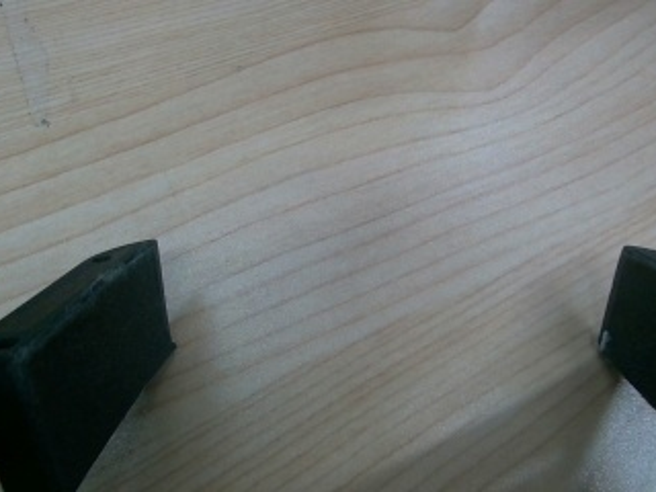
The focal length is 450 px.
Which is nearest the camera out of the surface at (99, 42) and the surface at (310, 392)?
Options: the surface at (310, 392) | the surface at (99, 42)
the surface at (310, 392)
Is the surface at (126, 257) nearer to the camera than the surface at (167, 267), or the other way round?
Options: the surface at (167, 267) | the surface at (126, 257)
the surface at (126, 257)
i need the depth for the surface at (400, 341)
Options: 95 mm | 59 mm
95 mm
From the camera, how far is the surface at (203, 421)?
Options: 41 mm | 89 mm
89 mm
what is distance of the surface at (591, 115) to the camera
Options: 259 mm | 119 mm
119 mm
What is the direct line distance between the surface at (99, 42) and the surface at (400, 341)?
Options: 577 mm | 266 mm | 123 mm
123 mm
